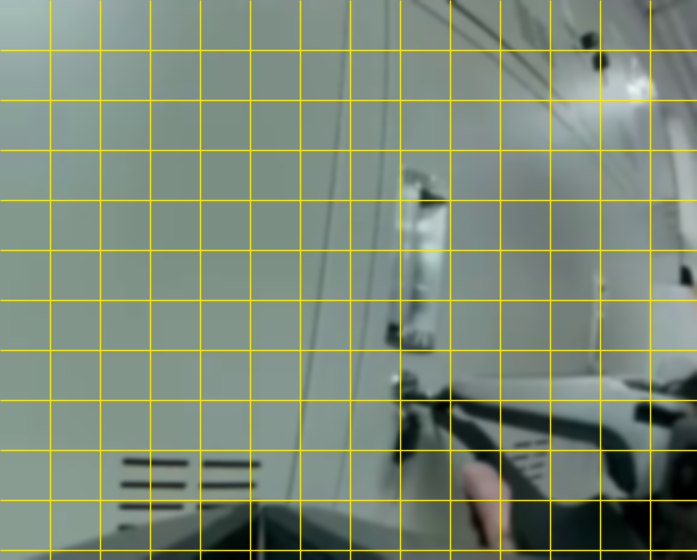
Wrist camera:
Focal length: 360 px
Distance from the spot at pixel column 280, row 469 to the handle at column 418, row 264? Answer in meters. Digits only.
0.141

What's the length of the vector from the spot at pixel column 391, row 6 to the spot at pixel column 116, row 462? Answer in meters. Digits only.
0.326

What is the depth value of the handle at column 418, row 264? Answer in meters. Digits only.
0.225

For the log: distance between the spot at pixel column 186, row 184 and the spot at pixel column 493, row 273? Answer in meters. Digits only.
0.217

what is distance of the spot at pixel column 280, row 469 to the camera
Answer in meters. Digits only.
0.166

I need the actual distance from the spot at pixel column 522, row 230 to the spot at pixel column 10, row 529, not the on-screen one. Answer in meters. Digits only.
0.380

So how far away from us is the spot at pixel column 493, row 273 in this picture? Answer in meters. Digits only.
0.270

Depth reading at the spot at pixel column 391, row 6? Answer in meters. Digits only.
0.238

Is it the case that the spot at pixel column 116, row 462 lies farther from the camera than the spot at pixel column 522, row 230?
No

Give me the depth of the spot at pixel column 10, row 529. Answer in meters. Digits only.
0.089

